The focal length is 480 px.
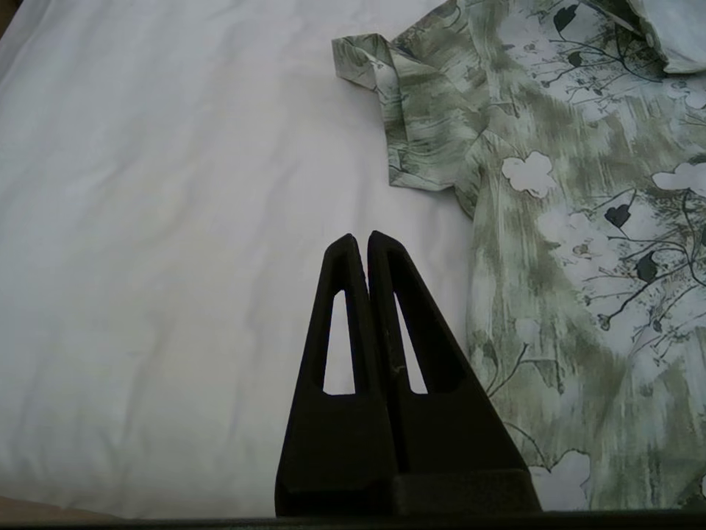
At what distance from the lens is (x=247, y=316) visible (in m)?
0.300

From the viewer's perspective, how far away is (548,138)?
0.385m

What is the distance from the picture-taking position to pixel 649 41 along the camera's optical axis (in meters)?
0.420

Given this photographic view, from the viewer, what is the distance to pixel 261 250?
325 mm

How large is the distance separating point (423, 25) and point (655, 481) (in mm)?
387

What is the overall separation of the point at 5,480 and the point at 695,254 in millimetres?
465

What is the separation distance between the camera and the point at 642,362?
0.301 metres

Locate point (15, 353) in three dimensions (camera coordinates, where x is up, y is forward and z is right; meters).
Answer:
(-0.055, 0.283, -0.210)

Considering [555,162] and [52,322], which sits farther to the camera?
[555,162]

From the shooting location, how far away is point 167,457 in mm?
269

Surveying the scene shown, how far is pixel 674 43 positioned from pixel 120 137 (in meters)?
0.469

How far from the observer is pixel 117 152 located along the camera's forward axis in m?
0.360

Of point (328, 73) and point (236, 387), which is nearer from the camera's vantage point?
point (236, 387)

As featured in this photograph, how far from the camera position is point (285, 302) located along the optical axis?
30.6 cm

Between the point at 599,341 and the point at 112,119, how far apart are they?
0.387m

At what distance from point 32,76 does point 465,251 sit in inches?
15.09

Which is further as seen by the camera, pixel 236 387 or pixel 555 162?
pixel 555 162

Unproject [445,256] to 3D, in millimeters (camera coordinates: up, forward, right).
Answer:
(6, 331, 63)

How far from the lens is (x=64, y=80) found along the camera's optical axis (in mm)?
391

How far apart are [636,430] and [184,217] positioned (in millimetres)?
317

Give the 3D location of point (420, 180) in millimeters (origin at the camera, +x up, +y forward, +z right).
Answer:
(62, 358, 49)
